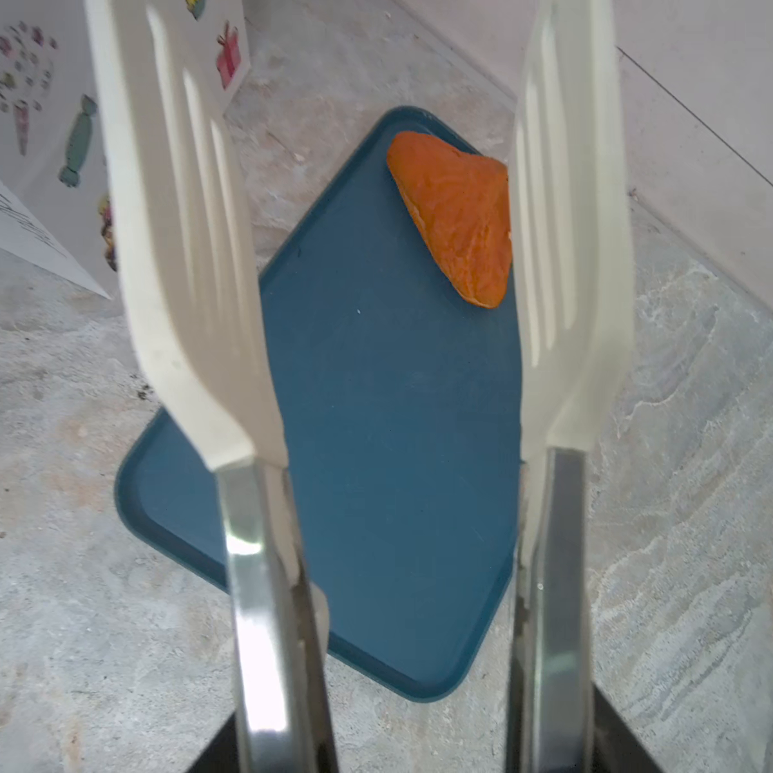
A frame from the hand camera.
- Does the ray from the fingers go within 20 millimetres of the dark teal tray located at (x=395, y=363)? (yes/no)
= no
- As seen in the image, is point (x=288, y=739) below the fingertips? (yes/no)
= yes
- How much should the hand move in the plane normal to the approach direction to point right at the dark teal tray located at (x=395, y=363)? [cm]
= left by 1.1 and down by 3.1
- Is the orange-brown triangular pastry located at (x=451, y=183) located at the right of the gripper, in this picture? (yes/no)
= yes
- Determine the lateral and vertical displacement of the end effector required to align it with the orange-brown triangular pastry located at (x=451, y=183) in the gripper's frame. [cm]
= right by 3.2 and up by 8.7
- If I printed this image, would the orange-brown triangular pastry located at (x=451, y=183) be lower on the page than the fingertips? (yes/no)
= no
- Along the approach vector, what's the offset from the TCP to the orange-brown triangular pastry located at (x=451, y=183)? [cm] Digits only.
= 30.4
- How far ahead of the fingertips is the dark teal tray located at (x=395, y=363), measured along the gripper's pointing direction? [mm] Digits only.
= 258
